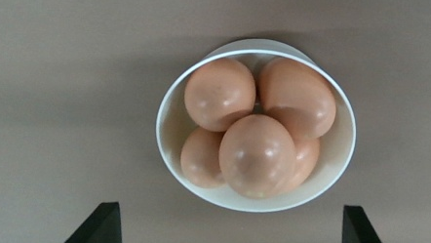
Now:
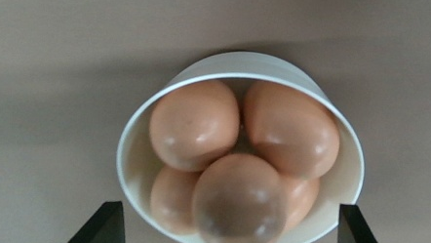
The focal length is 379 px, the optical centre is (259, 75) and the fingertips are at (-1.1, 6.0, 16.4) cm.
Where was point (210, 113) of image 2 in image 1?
[234, 82]
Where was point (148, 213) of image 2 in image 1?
[179, 172]
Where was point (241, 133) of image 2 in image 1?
[256, 103]
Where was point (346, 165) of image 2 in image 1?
[341, 133]
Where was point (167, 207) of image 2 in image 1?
[195, 164]
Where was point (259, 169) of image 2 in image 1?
[273, 125]
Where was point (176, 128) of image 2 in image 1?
[207, 93]
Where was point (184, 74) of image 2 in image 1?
[212, 54]
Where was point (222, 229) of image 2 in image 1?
[243, 172]
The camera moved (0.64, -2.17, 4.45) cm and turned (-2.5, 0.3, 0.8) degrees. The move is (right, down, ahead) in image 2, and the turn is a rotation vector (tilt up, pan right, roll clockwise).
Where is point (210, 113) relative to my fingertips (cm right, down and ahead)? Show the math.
Match in image 1: (234, 82)
Lens distortion: small
Without the rotation = (234, 82) rotated by (2.5, -0.3, -0.8) degrees = (232, 66)
Parallax in y = 66 − 113 = -47 px
Pixels from centre = 66 − 75 = -9 px
Depth = (focal length × move down − pixels from centre × move ahead) ÷ parallax = (379 × (-2.17) − (-9) × 4.45) ÷ (-47) = (-822.43 − (-40.05)) ÷ (-47) = -782.38 ÷ (-47) = 16.6 cm
Right of the camera = (x − centre x) × depth ÷ focal length = (210 − 259) × 16.6 ÷ 379 = -2.1 cm
Down from the camera = (y − centre y) × depth ÷ focal length = (113 − 75) × 16.6 ÷ 379 = 1.7 cm
Offset = (right, down, depth) − fingertips = (-2.1, 1.7, 16.6) − (-1.1, 6.0, 16.4) = (-1.0, -4.3, 0.2) cm
If I closed now, would that point be between the fingertips? no
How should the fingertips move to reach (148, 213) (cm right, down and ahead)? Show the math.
Match in image 1: (179, 172)
Lens distortion: small
Without the rotation = (179, 172) rotated by (2.5, -0.3, -0.8) degrees = (179, 156)
Parallax in y = 156 − 213 = -57 px
Pixels from centre = 156 − 75 = 81 px
Depth = (focal length × move down − pixels from centre × move ahead) ÷ parallax = (379 × (-2.17) − 81 × 4.45) ÷ (-57) = (-822.43 − 360.45) ÷ (-57) = -1182.88 ÷ (-57) = 20.8 cm
Right of the camera = (x − centre x) × depth ÷ focal length = (148 − 259) × 20.8 ÷ 379 = -6.1 cm
Down from the camera = (y − centre y) × depth ÷ focal length = (213 − 75) × 20.8 ÷ 379 = 7.6 cm
Offset = (right, down, depth) − fingertips = (-6.1, 7.6, 20.8) − (-1.1, 6.0, 16.4) = (-5.0, 1.6, 4.4) cm
If I closed now, would that point be between the fingertips? no
